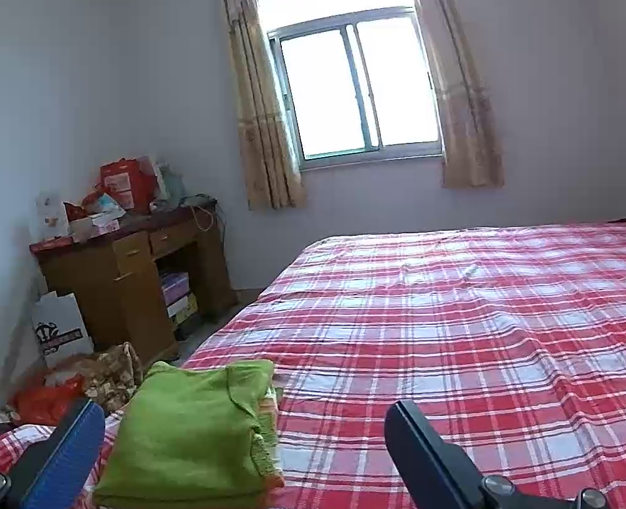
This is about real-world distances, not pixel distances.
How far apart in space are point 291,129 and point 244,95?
1.208 ft

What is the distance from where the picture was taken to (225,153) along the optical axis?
8.182 ft

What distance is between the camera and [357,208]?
238.7cm

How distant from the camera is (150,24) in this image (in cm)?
239.2

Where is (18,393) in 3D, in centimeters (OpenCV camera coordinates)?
(-136.6, 63.7, 131.9)

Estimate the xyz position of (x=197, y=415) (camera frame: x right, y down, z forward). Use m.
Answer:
(-0.136, 0.196, 0.423)

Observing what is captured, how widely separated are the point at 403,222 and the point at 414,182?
257mm

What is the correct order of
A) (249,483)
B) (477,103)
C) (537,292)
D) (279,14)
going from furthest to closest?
(279,14) → (477,103) → (537,292) → (249,483)

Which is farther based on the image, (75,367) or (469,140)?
(469,140)

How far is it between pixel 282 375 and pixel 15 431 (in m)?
0.435

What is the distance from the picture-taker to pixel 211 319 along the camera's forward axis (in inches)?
94.21

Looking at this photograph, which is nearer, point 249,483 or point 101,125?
point 249,483

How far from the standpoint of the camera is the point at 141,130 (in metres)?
2.580

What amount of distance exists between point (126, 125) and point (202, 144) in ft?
2.039

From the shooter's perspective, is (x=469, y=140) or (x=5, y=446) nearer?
(x=5, y=446)

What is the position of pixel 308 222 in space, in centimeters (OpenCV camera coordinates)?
(-2.4, -20.2, 247.5)

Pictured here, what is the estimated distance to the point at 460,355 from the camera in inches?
22.32

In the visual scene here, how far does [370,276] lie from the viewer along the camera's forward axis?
1025 mm

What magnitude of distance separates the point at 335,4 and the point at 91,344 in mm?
2554

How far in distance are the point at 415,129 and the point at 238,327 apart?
195.3cm

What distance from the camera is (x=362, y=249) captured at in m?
1.368

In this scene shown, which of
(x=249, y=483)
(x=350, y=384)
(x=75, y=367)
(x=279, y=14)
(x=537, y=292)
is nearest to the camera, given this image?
(x=249, y=483)

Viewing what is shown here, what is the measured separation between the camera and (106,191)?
2119 mm
